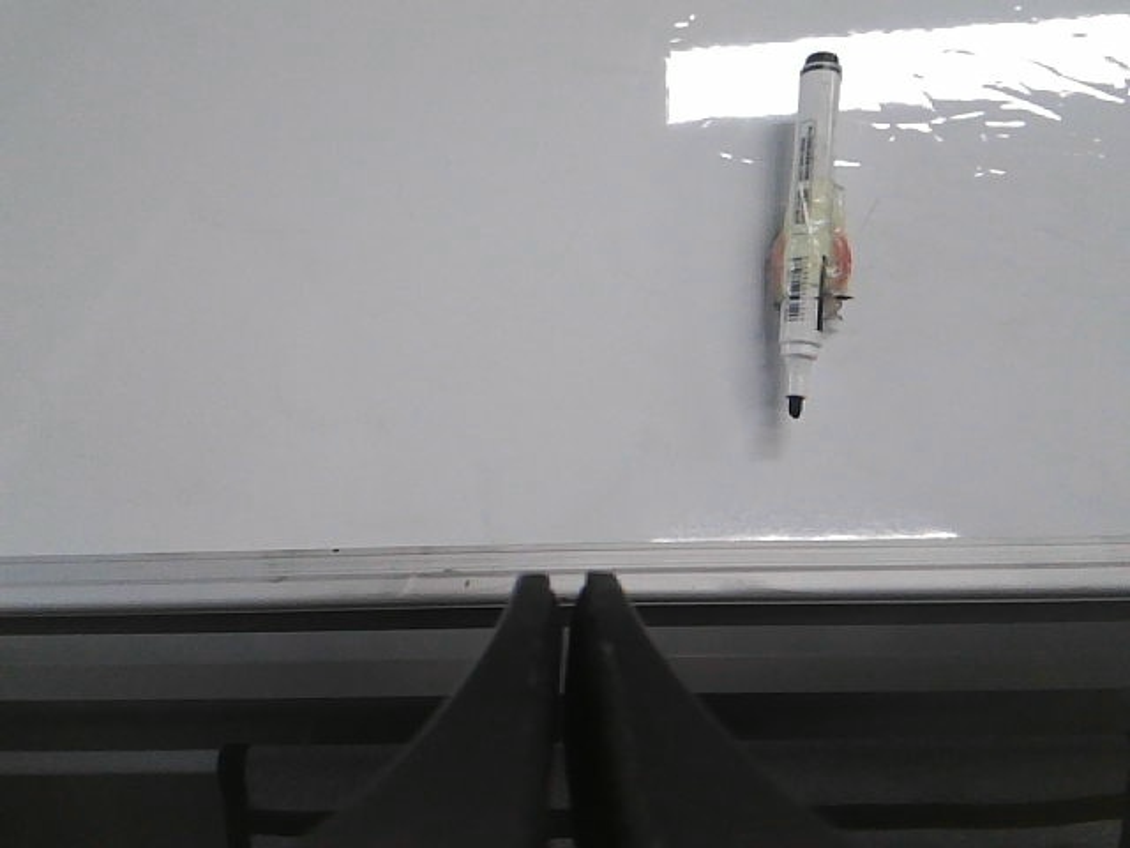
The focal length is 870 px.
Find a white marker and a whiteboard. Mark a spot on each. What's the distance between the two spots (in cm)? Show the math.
White marker: pixel (814, 269), depth ≈ 31.0 cm
Whiteboard: pixel (371, 274), depth ≈ 33.7 cm
Offset in the image plane ≈ 16.4 cm
Depth offset = 33.7 - 31.0 = 2.7 cm
Straight-line distance = √(offset in the image plane² + depth offset²) = √(16.4² + 2.7²) = 16.6 cm
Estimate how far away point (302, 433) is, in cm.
32.4
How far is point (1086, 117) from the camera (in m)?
0.345
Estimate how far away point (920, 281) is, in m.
0.334
